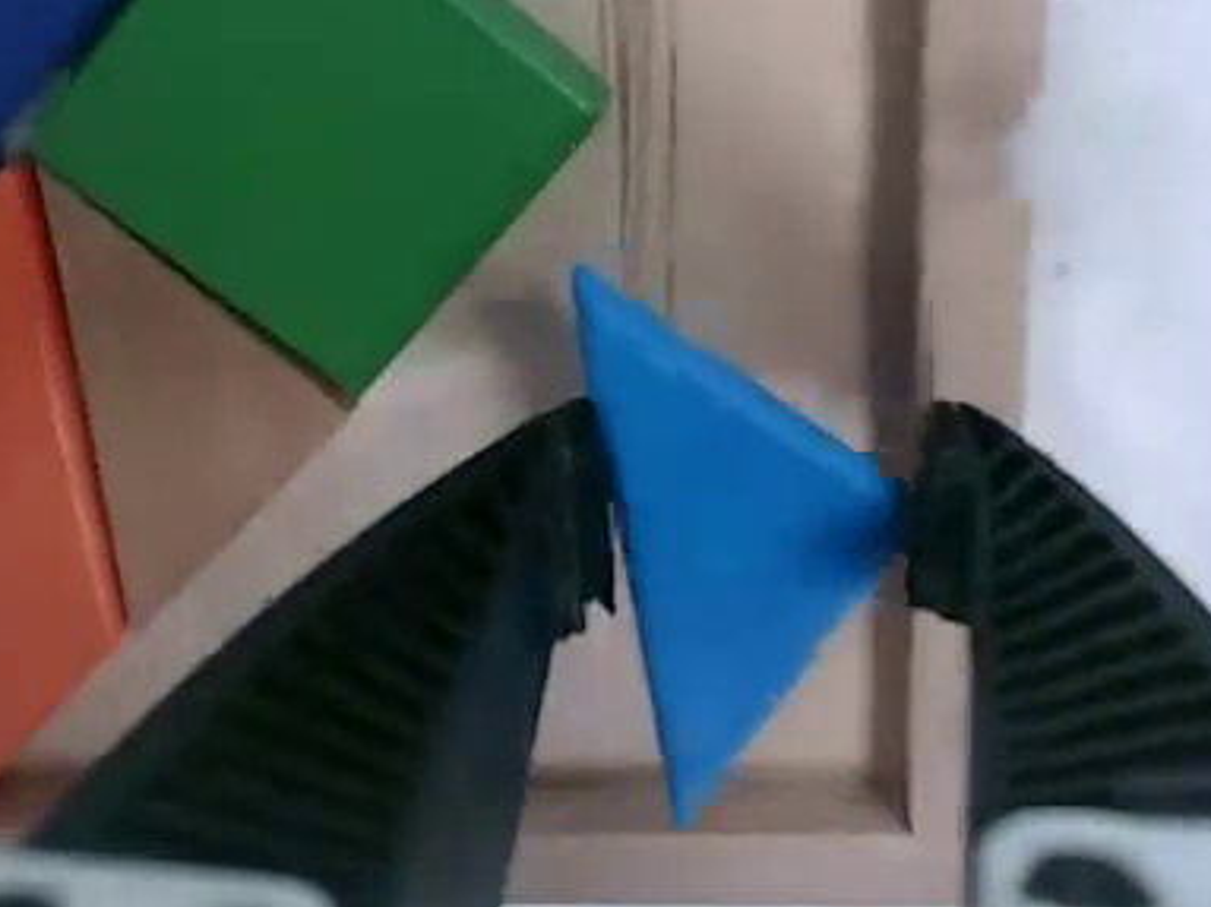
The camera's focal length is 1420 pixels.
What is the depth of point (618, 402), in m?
0.117
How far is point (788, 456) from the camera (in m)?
0.118
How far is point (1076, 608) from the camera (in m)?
0.099
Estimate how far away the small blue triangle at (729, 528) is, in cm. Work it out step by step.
Real size: about 2.3 cm
Opposite edges: (626, 549), (899, 496)
Size in pixels = sqrt((899 - 626)^2 + (549 - 496)^2) = 278 px
Depth = focal length * real size / size in pixels = 1420 * 2.3 / 278 = 11.7 cm
